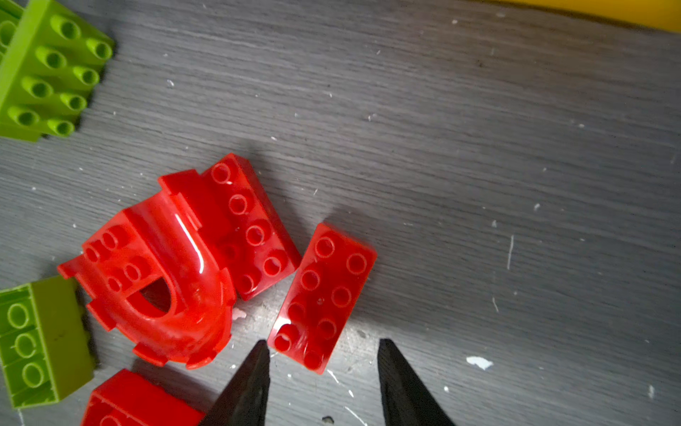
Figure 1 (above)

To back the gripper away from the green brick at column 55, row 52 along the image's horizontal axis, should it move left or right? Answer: right
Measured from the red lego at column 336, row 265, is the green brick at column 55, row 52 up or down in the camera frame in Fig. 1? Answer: up
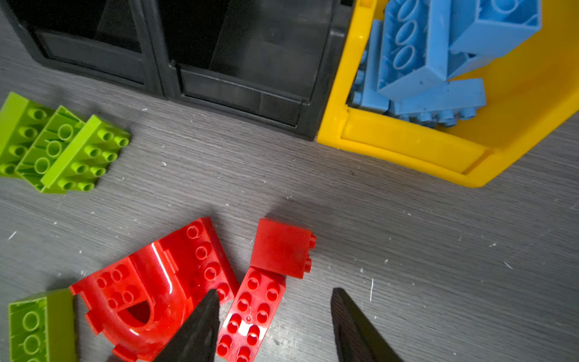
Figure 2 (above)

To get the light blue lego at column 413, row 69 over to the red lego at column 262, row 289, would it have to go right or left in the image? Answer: left
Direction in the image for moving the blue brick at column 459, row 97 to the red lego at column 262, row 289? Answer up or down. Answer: down
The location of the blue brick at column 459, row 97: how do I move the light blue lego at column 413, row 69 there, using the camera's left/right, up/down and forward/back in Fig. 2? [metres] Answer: right 0.046; down 0.007; forward 0.021
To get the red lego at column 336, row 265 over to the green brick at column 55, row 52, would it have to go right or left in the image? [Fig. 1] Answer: left
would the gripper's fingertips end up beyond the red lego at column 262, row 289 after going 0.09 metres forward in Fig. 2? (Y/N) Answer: Y
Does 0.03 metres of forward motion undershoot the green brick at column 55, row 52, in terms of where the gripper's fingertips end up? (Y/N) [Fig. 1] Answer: Y
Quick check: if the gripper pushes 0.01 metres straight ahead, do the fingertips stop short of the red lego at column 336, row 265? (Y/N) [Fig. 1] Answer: Y
